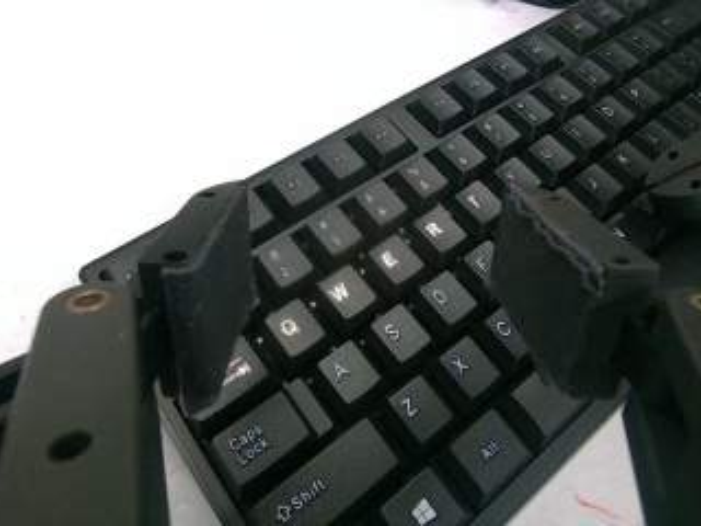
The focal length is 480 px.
Input: Judging from the image, how far is pixel (x=193, y=305) from pixel (x=362, y=202) in centimeters? Number only.
Output: 8.8
Input: Determine the distance from pixel (x=513, y=485) to pixel (x=476, y=489). Report lengths in centimeters. Number only.
Output: 1.2
Input: Camera-to-pixel (x=476, y=489) range in centimeters? Number only.
Output: 12.1
Input: Of the two, pixel (x=242, y=349) and pixel (x=362, y=202), which one is farther back?
Output: pixel (x=362, y=202)
